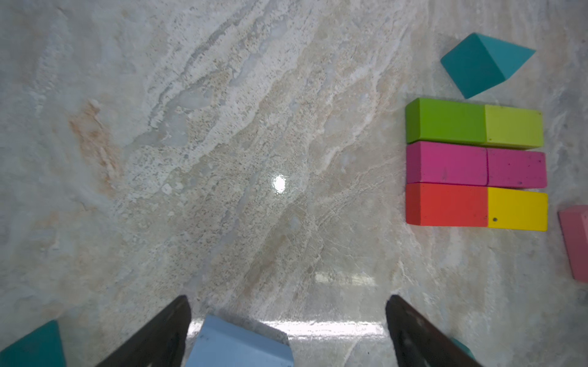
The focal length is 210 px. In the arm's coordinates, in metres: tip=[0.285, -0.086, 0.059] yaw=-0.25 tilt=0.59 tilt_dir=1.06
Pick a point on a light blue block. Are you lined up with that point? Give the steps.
Light blue block: at (239, 343)
Spot straight below the gripper: (277, 272)
Gap right in the picture ≈ -0.025 m
Gap up in the picture ≈ -0.033 m
Picture right, in the arm's axes = (cos(yaw), sin(yaw)) = (cos(-0.25), sin(-0.25)) = (0.969, -0.247)
Picture up, in the arm's axes = (-sin(yaw), cos(yaw)) = (0.247, 0.969)
Move = gap right × picture right + gap up × picture up = -0.025 × (0.969, -0.247) + (-0.033) × (0.247, 0.969) = (-0.032, -0.026) m
Goal = tip + move = (0.285, -0.086) + (-0.032, -0.026) = (0.253, -0.112) m
Length of the move = √((-0.032)² + (-0.026)²) = 0.041 m
Lined up (within 0.02 m)? 0.041 ≥ 0.02, so no
